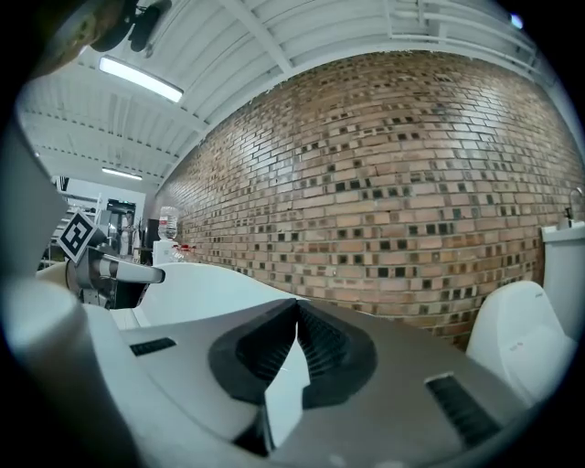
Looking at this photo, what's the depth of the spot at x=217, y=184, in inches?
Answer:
49.2 in
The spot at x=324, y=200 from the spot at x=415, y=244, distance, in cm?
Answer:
48.0 cm
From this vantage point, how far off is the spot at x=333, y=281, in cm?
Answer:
64.5 cm
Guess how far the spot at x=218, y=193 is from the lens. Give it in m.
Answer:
1.221 m
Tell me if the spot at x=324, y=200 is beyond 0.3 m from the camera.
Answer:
yes
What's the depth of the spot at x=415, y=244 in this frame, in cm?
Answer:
48.2 cm
